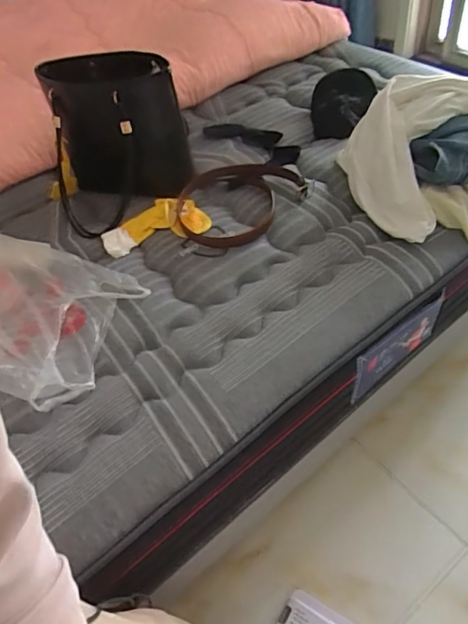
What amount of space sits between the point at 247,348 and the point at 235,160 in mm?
590

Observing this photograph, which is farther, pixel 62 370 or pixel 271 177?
pixel 271 177

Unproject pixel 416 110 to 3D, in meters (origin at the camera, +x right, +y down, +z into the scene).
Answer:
(0.368, -0.407, 0.955)

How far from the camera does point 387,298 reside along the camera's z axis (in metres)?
0.840

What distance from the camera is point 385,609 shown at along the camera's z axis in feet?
3.114

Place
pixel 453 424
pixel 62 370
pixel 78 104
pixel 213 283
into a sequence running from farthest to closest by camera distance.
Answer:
1. pixel 453 424
2. pixel 78 104
3. pixel 213 283
4. pixel 62 370

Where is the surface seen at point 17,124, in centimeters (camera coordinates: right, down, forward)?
(-55.4, -48.3, 128.6)

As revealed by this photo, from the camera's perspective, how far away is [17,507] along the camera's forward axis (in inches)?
8.65

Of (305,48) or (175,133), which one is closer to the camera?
(175,133)

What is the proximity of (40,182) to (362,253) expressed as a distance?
2.769 ft

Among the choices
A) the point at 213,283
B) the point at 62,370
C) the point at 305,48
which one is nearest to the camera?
the point at 62,370

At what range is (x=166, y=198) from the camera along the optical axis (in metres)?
1.106

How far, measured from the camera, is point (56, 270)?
97.3cm

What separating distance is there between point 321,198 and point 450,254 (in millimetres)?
306

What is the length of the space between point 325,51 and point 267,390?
118.9 cm

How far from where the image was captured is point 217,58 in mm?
1409

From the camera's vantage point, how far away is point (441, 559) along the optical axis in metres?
0.996

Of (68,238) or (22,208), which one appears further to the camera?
(22,208)

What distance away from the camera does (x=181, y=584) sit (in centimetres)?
100.9

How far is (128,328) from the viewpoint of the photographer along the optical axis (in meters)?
0.893

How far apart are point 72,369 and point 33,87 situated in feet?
2.928

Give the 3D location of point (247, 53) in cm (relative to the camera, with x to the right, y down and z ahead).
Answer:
(4.1, -75.6, 142.5)

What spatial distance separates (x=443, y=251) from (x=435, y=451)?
1.771ft
